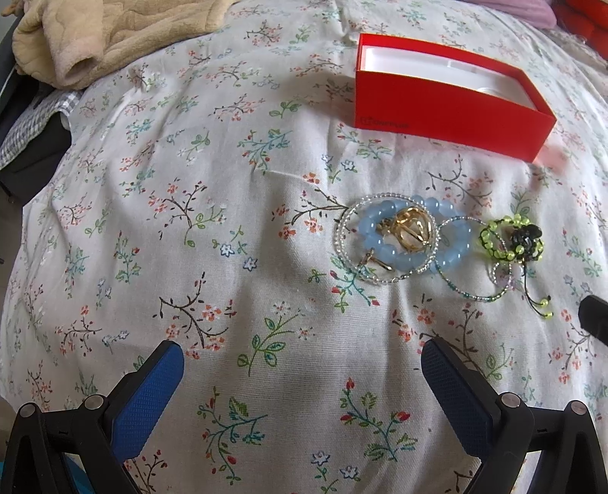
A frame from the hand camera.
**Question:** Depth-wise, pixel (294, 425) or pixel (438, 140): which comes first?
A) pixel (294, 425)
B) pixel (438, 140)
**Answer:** A

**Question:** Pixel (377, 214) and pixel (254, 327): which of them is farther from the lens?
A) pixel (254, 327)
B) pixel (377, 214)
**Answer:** B

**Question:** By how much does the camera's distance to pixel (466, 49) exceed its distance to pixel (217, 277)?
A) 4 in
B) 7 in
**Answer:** A

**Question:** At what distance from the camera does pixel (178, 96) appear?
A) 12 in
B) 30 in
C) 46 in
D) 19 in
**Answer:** A

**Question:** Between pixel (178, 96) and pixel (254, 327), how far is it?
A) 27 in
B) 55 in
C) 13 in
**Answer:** C

